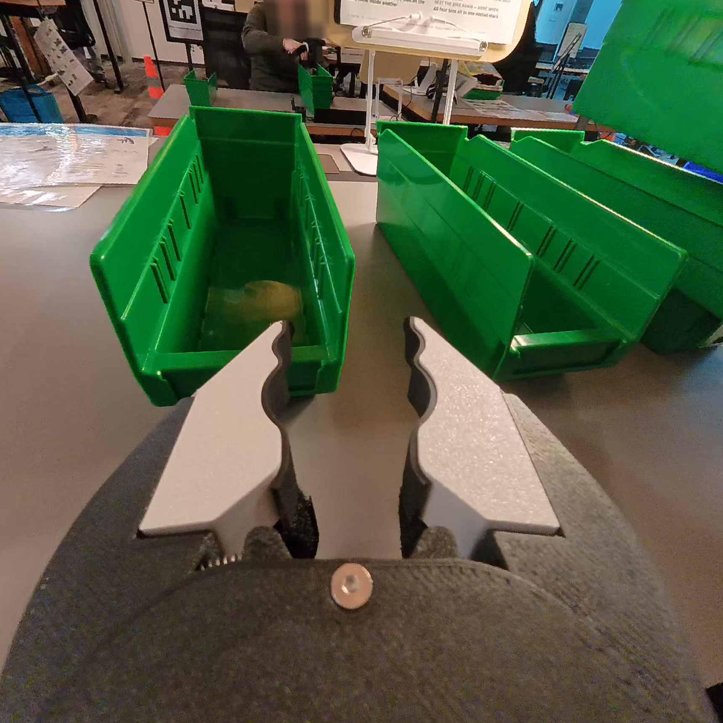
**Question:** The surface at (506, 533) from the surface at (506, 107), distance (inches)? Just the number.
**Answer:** 97.6

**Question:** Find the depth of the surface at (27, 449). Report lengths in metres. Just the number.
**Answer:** 0.175

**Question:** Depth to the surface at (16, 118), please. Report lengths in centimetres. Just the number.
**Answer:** 270.5

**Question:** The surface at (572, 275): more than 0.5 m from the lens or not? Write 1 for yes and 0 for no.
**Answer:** 0

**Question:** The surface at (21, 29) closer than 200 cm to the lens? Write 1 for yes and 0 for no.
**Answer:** 0

